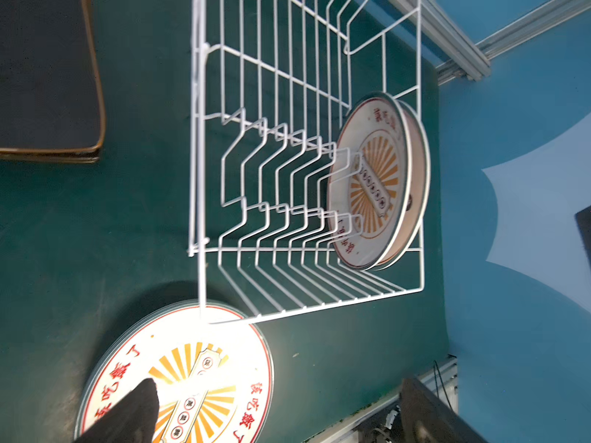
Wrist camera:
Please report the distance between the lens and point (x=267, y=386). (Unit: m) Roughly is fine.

Roughly 0.30 m

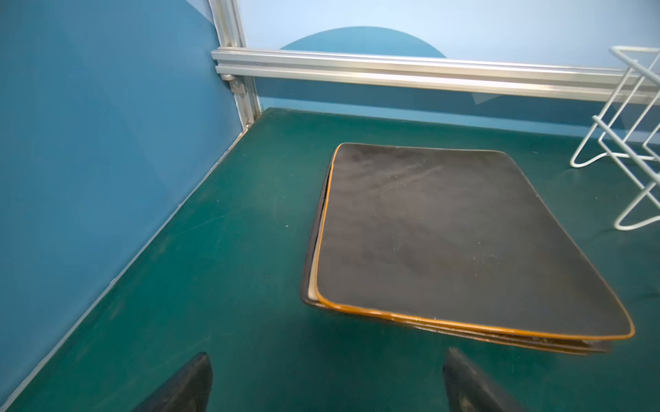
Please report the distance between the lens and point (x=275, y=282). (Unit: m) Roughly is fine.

Roughly 0.20 m

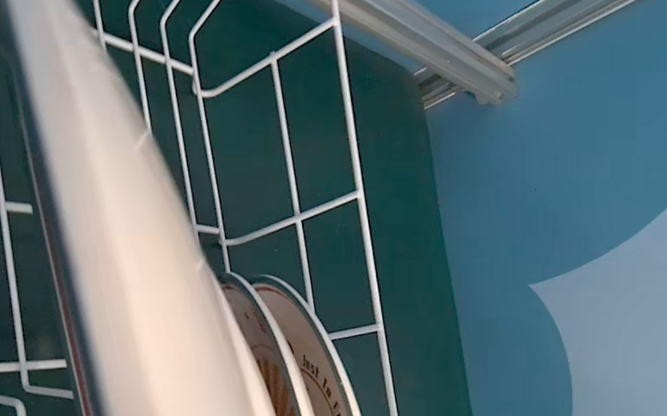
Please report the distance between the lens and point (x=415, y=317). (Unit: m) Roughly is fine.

Roughly 0.62 m

